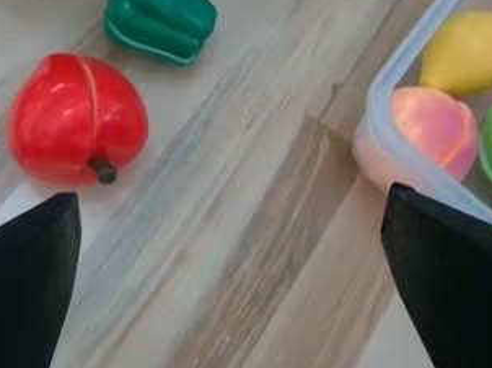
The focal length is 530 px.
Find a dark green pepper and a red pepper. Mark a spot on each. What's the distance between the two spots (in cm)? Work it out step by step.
Dark green pepper: pixel (160, 5), depth ~ 24.9 cm
Red pepper: pixel (79, 119), depth ~ 21.2 cm
Offset across the image ~ 6.2 cm
Depth offset = 24.9 - 21.2 = 3.7 cm
Straight-line distance = sqrt(offset across the image**2 + depth offset**2) = sqrt(6.2**2 + 3.7**2) = 7.2 cm
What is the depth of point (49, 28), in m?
0.278
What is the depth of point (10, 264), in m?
0.074
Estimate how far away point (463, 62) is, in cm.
26.8
